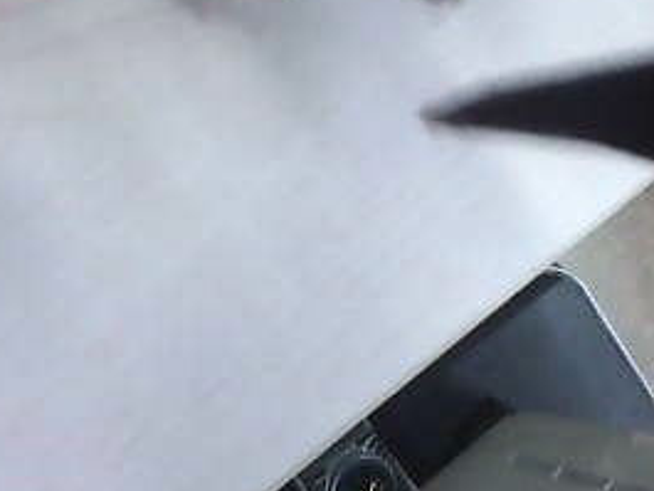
Q: Of the two, the spot at (206, 80) and the spot at (440, 393), which is closest to the camera?
A: spot at (206, 80)
Q: Which of the spot at (156, 16) or the spot at (642, 129) is the shorter distance from the camera?
A: spot at (642, 129)
Q: Length of the straight line joining the spot at (156, 16) and the spot at (215, 474), in cm? Leave out the unit.
A: 9
Q: Guess how far the spot at (642, 391) is from the lens. (in cm) Leave out the unit.
A: 95
Q: If I'm looking through this camera, how far away is the spot at (215, 474), in cm? Leave out the unit.
A: 22
